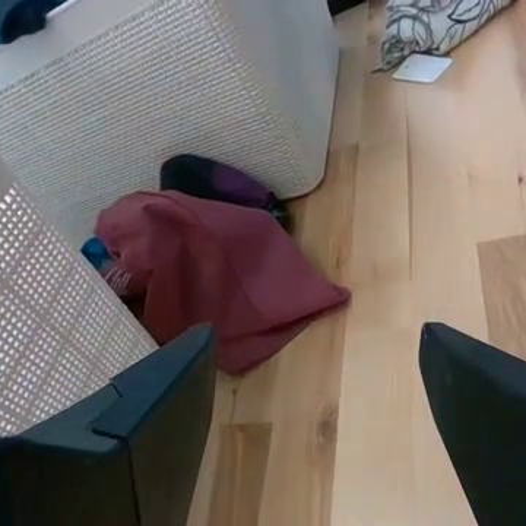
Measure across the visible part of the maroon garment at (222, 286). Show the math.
Physical span ≈ 14.7 cm
Opposite edges: (130, 194), (282, 347)
Span in the image = √((282 − 130)² + (347 − 194)²) = 216 px
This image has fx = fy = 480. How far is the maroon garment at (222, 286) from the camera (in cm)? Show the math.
Distance from the camera = focal length × physical span / span in the image = 480 × 14.7 / 216 = 32.7 cm
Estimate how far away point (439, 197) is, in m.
0.344
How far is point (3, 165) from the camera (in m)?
0.211
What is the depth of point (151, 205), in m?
0.311
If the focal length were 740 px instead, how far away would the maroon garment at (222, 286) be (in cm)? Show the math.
Distance from the camera = focal length × physical span / span in the image = 740 × 14.7 / 216 = 50.4 cm
